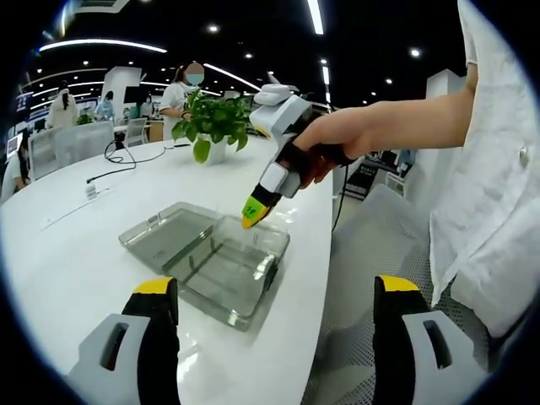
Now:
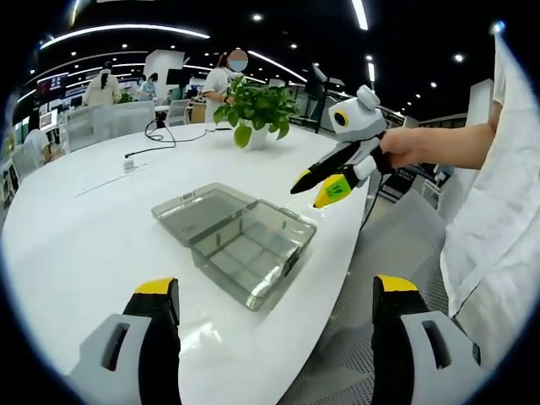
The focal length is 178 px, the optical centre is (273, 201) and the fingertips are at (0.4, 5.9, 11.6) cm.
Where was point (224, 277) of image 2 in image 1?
[204, 300]
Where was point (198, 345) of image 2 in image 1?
[192, 377]
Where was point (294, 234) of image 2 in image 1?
[267, 246]
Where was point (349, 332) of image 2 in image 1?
[343, 333]
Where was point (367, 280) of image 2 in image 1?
[350, 281]
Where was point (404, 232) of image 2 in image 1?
[378, 228]
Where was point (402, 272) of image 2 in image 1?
[385, 269]
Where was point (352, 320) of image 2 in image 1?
[341, 321]
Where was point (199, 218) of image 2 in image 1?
[169, 242]
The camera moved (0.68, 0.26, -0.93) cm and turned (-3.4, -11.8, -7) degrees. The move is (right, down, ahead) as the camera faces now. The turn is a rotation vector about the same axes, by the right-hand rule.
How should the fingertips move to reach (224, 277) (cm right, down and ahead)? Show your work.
Match in image 1: (204, 300)
Lens distortion: too large to triangulate
Depth ≈ 17.5 cm
Right of the camera ≈ -5.4 cm
Down from the camera ≈ 8.2 cm
From the fingertips = (right, down, depth) - fingertips = (-5.4, 8.2, 17.5) - (0.4, 5.9, 11.6) = (-5.8, 2.3, 5.9) cm
Between the fingers? no
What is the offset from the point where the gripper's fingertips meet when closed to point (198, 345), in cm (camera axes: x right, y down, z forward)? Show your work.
Match in image 1: (192, 377)
Lens distortion: too large to triangulate
Depth ≈ 13.1 cm
Right of the camera ≈ -8.1 cm
Down from the camera ≈ 15.5 cm
From the fingertips = (right, down, depth) - fingertips = (-8.1, 15.5, 13.1) - (0.4, 5.9, 11.6) = (-8.5, 9.6, 1.5) cm
Between the fingers? no
